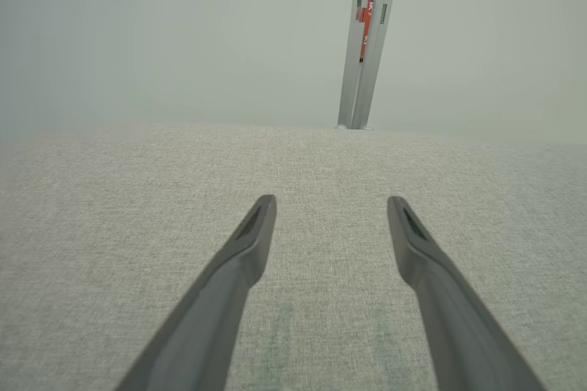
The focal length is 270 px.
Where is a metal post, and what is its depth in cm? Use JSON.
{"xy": [361, 66], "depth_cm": 59.8}
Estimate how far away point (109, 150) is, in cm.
25.5
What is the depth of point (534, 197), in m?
0.243
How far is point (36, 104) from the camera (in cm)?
54.5
